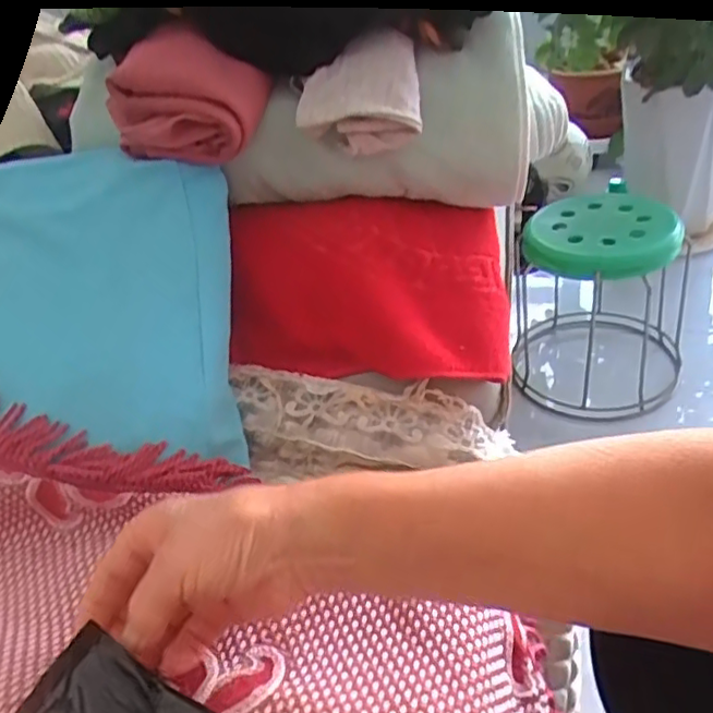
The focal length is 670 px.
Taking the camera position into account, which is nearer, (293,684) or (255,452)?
(293,684)

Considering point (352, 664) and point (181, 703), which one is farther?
point (352, 664)

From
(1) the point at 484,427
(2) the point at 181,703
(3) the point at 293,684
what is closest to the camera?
(2) the point at 181,703

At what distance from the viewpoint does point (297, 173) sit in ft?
1.616

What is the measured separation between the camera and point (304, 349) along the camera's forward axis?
483 millimetres

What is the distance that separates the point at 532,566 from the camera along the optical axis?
0.975 feet

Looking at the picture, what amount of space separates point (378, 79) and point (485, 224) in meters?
0.131

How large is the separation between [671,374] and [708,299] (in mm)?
450

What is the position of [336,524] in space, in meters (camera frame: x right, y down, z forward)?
(-0.009, 0.079, 0.317)

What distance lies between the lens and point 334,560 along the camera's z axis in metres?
0.323

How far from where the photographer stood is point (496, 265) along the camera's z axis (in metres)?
0.495

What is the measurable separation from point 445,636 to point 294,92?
1.242ft

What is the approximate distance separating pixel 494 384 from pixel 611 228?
62.0cm

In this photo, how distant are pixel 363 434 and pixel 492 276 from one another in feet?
0.479

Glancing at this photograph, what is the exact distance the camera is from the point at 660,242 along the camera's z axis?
39.77 inches

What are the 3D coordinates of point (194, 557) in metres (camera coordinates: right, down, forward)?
(-0.072, 0.089, 0.300)

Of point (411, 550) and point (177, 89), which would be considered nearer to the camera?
point (411, 550)

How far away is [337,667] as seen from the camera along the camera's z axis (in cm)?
36.3

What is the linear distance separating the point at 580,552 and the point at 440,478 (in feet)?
0.225

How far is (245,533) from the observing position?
31.0 cm

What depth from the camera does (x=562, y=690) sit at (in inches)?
20.37

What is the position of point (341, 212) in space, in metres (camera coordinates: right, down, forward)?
(-0.011, -0.105, 0.490)

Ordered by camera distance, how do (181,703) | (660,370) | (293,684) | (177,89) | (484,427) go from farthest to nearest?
1. (660,370)
2. (484,427)
3. (177,89)
4. (293,684)
5. (181,703)
